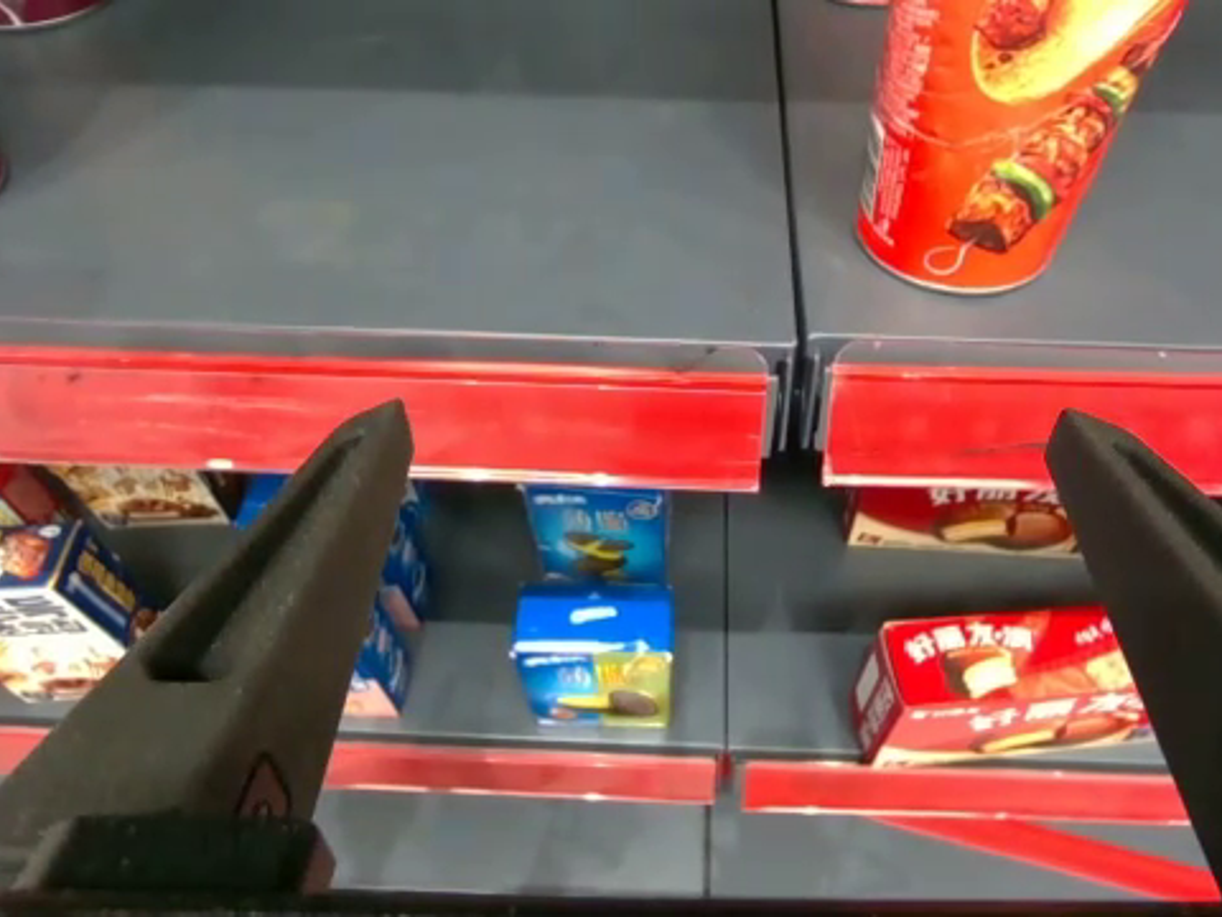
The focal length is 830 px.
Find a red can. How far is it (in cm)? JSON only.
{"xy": [1011, 75], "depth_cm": 21.8}
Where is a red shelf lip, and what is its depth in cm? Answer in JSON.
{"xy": [100, 406], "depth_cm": 27.9}
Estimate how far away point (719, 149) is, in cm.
34.7
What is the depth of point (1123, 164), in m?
0.316
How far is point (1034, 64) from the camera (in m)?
0.215
